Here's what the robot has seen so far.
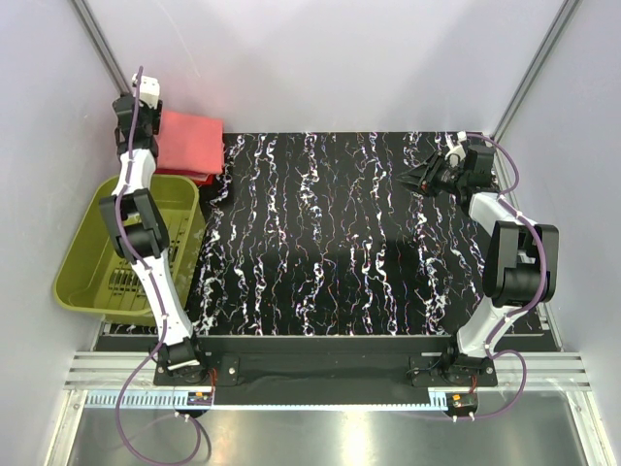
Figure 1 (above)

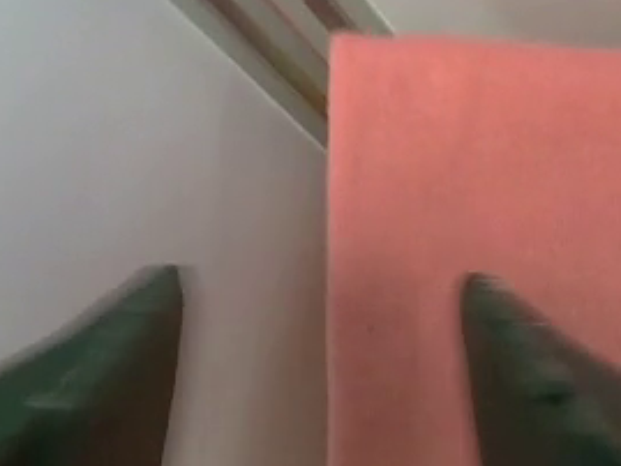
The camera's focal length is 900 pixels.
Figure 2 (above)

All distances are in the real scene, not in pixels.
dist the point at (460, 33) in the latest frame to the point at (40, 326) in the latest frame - 15.2 cm.
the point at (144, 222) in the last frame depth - 23.4 cm.
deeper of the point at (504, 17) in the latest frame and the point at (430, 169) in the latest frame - The point at (504, 17) in the latest frame.
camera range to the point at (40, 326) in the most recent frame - 20.6 cm.
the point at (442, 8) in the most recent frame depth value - 26.5 cm.
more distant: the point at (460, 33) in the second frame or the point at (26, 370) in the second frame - The point at (460, 33) in the second frame.
